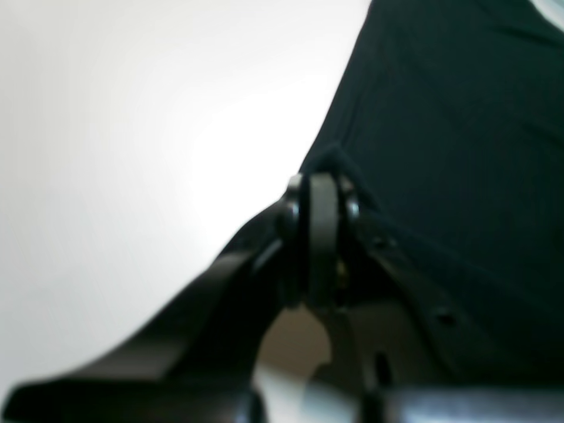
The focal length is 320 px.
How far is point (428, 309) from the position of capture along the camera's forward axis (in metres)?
0.061

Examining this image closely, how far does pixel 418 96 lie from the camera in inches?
11.03

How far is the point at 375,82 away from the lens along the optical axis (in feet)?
0.909

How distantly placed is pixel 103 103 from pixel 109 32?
0.067m

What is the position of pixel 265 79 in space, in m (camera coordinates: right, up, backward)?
(-0.012, 0.104, -0.255)

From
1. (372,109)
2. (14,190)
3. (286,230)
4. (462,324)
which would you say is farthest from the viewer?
(372,109)

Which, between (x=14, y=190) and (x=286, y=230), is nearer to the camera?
(x=286, y=230)

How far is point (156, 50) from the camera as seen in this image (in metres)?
0.248

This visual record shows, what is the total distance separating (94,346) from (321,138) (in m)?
0.189

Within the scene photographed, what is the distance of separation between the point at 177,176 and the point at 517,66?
1.227 feet

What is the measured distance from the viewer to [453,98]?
288 mm

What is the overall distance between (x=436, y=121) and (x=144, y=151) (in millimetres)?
235

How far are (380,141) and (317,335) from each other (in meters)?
0.158

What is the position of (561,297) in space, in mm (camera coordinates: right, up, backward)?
(210, -65, -218)

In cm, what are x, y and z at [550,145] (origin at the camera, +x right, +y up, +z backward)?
(26.1, 6.4, -28.5)

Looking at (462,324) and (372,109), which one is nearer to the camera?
(462,324)

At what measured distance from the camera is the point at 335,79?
10.63 inches

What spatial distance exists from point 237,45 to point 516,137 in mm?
265

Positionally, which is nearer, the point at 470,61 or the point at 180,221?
the point at 180,221

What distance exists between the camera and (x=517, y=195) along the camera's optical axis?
0.829 ft

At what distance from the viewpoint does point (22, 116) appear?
8.25 inches

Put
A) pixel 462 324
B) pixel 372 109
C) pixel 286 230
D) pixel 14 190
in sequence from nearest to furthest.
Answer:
1. pixel 462 324
2. pixel 286 230
3. pixel 14 190
4. pixel 372 109

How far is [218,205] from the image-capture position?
0.676 feet
